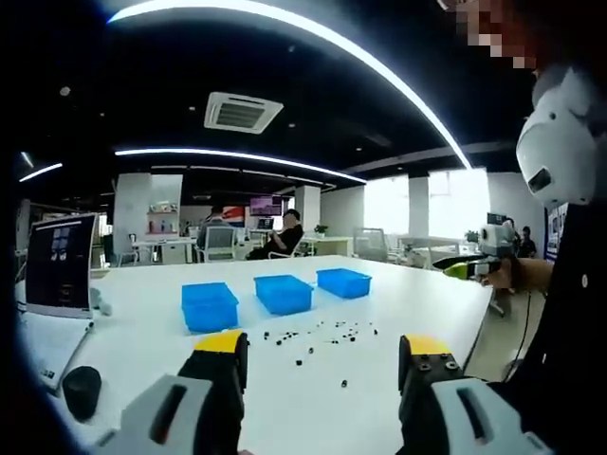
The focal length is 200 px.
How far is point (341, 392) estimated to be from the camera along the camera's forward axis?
0.198 m

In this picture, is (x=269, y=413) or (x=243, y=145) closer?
(x=269, y=413)

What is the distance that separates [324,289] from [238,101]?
91.57 inches

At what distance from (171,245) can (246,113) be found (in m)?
2.203

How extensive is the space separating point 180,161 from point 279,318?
487.6cm

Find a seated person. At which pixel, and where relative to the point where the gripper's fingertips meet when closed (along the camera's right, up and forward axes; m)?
(283, 237), offset (-0.442, 0.150, 2.390)

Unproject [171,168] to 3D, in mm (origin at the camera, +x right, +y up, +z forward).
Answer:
(-3641, 1911, 3689)

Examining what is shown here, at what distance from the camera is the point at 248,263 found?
106.9cm

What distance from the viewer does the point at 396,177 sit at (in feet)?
15.530

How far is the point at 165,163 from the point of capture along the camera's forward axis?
3425mm

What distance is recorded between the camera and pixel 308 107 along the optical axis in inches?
87.39

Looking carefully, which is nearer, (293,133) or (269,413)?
(269,413)

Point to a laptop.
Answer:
(59, 265)

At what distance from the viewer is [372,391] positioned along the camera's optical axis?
0.195 meters

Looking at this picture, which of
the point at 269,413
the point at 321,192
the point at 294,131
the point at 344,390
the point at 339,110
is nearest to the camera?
the point at 269,413

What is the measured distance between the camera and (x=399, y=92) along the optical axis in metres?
1.577

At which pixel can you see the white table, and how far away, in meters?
[379,303], 0.519 meters

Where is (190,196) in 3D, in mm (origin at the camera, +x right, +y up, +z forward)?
(-3379, 1285, 4386)

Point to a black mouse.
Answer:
(82, 391)

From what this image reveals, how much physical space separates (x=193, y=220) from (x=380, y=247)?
454.9 centimetres

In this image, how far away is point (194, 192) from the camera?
444.1 centimetres
